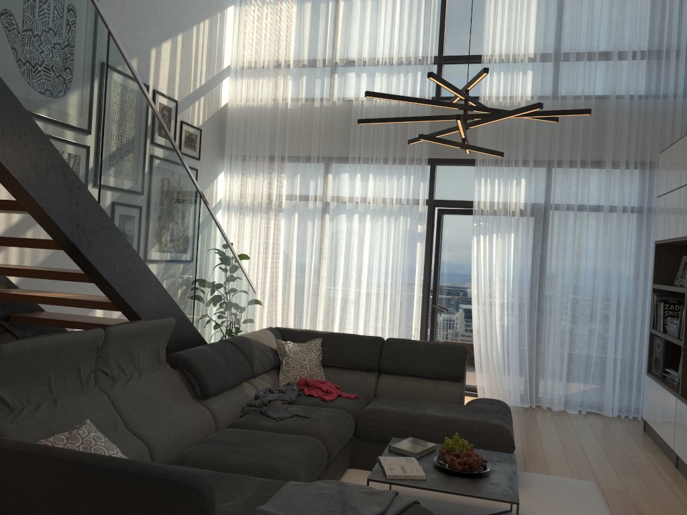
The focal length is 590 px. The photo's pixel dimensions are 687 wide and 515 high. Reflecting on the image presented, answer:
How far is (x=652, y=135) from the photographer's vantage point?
18.8 ft

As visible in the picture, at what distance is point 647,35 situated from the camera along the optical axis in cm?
564

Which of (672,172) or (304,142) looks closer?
(672,172)

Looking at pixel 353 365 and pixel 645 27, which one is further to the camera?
pixel 645 27

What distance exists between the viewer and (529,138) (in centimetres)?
588

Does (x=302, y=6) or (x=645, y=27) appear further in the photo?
(x=302, y=6)

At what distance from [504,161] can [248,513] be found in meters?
4.62

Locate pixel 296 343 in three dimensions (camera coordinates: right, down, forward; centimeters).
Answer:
(-37, 68, 466)

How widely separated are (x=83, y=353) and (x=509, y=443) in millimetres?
2482

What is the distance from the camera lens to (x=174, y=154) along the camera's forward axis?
3.72 m

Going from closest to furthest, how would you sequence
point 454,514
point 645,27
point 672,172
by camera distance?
point 454,514 < point 672,172 < point 645,27

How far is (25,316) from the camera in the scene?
3962 mm

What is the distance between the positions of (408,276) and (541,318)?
54.5 inches

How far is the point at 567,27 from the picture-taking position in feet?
19.4

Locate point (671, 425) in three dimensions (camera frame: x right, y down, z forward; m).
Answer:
(2.45, 1.25, 4.44)

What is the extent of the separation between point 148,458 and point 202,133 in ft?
14.1

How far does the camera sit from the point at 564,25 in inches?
229

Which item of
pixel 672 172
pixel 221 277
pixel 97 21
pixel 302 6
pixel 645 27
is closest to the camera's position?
pixel 97 21

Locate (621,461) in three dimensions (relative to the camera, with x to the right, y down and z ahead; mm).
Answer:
(2068, 1514, 4424)

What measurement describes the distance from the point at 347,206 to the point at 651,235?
2.97m

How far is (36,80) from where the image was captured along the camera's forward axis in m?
2.60

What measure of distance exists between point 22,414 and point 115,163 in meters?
1.38

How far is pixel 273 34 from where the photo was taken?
259 inches
